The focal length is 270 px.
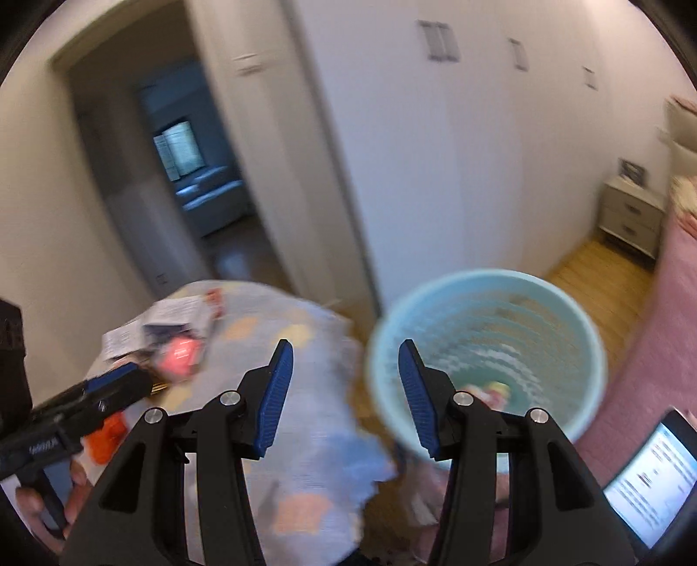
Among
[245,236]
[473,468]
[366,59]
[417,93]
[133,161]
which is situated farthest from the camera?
[245,236]

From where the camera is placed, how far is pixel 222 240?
3.172 m

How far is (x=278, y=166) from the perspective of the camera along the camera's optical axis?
3.316 ft

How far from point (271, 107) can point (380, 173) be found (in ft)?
2.200

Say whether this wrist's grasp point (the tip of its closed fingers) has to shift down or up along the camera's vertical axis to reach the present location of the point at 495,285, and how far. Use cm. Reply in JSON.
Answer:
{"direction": "up", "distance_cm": 3.4}

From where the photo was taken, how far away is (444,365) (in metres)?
0.408

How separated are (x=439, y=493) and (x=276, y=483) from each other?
1.011 ft

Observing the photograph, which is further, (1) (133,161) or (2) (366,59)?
(1) (133,161)

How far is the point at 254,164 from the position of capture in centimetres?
96.4

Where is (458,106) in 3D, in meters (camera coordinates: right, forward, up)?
(0.298, 0.560, 0.477)

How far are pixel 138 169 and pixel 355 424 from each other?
8.138 ft

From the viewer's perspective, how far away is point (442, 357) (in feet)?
1.326

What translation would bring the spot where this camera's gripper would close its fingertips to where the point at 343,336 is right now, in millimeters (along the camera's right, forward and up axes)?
(-9, 282, -46)

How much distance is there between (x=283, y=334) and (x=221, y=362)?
0.097 m

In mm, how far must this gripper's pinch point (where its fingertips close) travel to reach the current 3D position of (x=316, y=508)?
174

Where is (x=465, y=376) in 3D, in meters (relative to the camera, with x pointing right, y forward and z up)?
(0.201, 0.408, -0.159)

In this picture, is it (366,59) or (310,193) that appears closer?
(366,59)

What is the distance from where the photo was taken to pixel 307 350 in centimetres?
30.7

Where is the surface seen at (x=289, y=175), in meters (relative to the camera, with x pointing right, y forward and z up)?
(-0.243, 1.045, 0.454)

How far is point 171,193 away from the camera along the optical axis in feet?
6.298

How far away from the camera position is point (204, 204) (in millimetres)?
3289

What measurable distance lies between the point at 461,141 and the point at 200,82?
4859 mm

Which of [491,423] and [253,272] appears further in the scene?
[253,272]

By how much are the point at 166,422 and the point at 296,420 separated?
0.190m

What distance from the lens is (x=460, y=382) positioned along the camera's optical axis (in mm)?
406

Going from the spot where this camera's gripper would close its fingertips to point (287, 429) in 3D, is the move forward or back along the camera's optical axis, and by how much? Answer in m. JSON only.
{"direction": "forward", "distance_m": 0.098}

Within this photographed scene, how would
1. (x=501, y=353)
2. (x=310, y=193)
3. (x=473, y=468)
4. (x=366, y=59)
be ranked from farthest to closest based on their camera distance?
(x=310, y=193), (x=366, y=59), (x=501, y=353), (x=473, y=468)
